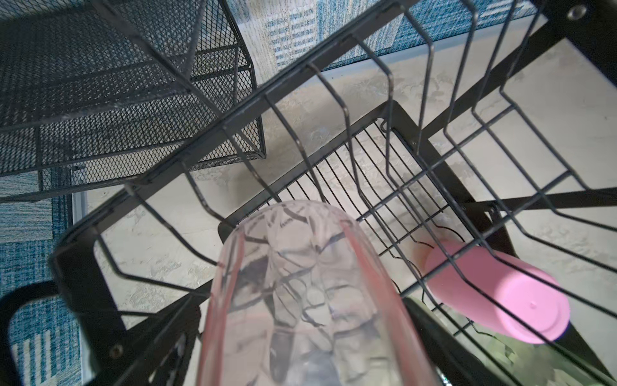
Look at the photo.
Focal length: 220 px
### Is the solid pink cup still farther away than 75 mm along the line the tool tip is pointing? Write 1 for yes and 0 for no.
0

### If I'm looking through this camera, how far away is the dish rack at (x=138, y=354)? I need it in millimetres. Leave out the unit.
64

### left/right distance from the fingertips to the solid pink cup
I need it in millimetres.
right by 202

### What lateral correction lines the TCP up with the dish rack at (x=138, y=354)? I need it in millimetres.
left by 46

